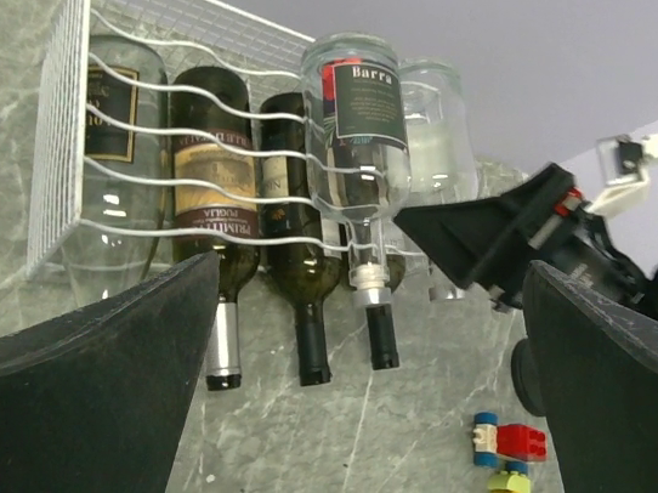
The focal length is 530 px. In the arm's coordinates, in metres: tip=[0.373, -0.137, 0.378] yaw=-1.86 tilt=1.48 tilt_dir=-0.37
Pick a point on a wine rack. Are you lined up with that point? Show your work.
Wine rack: at (61, 153)
Where the gripper would land if it went straight down: (42, 420)
Offset right in the picture ~ -0.063 m (as if seen from straight overhead; perspective puts the point's pixel right of the landing spot)
Offset up in the picture ~ 0.143 m
Picture right, in the arm's axes = (cos(yaw), sin(yaw)) = (cos(-1.86), sin(-1.86)) = (-0.285, -0.958)
Picture up, in the arm's axes = (-sin(yaw), cos(yaw)) = (0.958, -0.285)
Move = offset right * picture right + offset up * picture up = -0.063 * (-0.285, -0.958) + 0.143 * (0.958, -0.285) = (0.155, 0.020) m
Target = tip + move = (0.373, -0.137) + (0.155, 0.020) = (0.528, -0.117) m
Length of the move = sqrt(0.155**2 + 0.020**2) = 0.156 m
Lined up (within 0.02 m)? 0.156 >= 0.02, so no
